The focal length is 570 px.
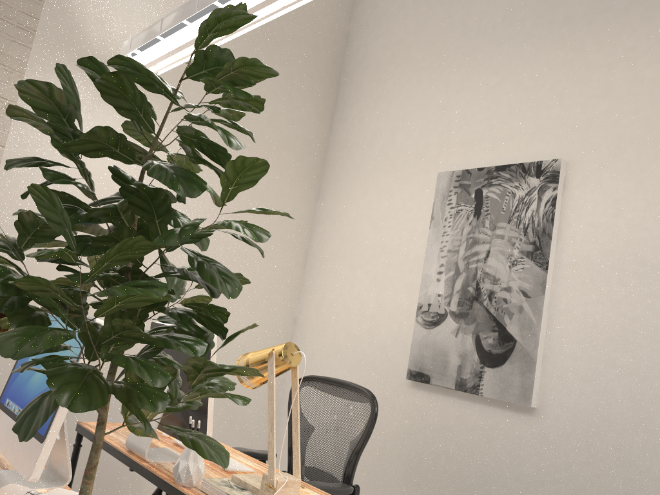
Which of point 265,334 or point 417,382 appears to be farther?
point 265,334

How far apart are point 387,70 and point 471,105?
0.83 metres

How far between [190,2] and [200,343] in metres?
1.90

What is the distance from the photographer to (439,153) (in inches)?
133

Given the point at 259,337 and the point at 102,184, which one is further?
the point at 259,337

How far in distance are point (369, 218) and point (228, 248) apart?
3.01ft

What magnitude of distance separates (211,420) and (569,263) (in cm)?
175

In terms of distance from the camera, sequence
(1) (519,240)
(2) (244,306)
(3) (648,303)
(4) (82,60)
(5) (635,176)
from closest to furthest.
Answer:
(4) (82,60) < (3) (648,303) < (5) (635,176) < (1) (519,240) < (2) (244,306)

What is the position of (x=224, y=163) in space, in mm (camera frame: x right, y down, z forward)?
(-167, -147, 904)

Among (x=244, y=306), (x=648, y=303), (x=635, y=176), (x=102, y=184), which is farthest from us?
(x=244, y=306)

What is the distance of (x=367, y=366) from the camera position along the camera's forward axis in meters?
3.40

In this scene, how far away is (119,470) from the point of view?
3150 millimetres

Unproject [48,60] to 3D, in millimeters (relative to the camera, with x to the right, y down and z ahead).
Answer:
(-1416, -987, 2876)

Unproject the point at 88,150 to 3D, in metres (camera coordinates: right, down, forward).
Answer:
(-0.35, -0.15, 0.83)

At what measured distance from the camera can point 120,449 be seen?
7.00 ft

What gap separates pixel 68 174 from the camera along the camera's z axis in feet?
9.67

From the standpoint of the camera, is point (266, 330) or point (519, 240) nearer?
point (519, 240)

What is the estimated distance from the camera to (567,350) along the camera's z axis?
257 cm

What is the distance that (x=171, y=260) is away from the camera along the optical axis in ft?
11.0

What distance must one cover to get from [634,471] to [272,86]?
298cm

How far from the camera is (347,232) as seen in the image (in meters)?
3.80

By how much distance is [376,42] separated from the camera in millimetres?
4028

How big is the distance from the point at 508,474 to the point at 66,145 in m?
2.48
